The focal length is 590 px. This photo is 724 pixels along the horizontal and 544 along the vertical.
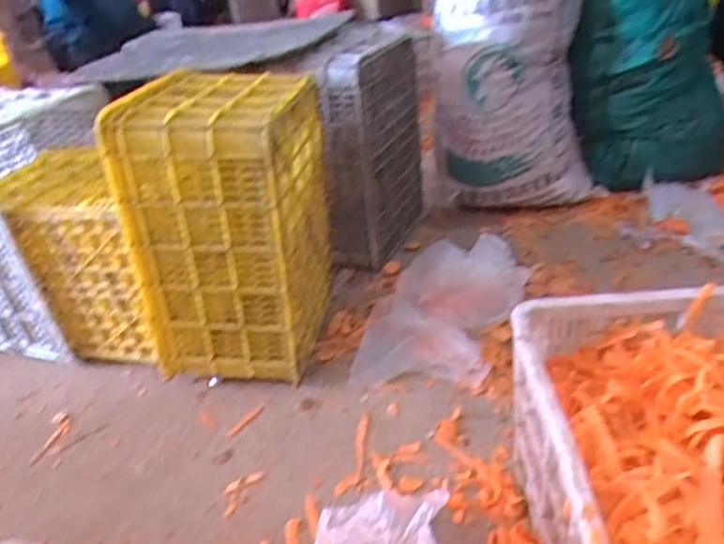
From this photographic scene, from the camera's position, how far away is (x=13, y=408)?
1150 mm

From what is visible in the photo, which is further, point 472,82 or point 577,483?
point 472,82

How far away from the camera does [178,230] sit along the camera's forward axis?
0.979 m

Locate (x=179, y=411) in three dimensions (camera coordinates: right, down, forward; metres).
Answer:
(-0.337, 0.257, 1.097)

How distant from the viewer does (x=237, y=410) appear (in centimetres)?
109.0

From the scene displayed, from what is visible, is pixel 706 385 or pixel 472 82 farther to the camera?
pixel 472 82

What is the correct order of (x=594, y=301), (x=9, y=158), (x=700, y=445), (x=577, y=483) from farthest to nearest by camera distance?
(x=9, y=158) > (x=594, y=301) > (x=700, y=445) > (x=577, y=483)

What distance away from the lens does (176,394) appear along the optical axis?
1.131m

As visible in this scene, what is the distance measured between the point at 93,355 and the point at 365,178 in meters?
0.694

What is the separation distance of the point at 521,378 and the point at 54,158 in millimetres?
1117

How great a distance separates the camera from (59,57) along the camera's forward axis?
2.340 meters

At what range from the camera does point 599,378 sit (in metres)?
0.791

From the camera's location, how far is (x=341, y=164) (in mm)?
1374

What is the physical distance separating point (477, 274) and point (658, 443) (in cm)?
67.8

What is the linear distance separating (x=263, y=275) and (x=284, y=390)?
241 millimetres

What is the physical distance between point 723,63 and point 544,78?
0.551 metres

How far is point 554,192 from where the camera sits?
1.589m

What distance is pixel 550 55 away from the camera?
1.454 meters

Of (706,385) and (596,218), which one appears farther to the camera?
(596,218)

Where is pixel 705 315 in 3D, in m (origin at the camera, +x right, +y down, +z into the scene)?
(0.458, 0.058, 0.791)

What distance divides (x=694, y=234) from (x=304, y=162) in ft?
3.066

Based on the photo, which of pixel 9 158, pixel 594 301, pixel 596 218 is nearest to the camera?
pixel 594 301

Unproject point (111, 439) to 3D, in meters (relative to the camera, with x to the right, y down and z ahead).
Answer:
(-0.450, 0.300, 1.064)
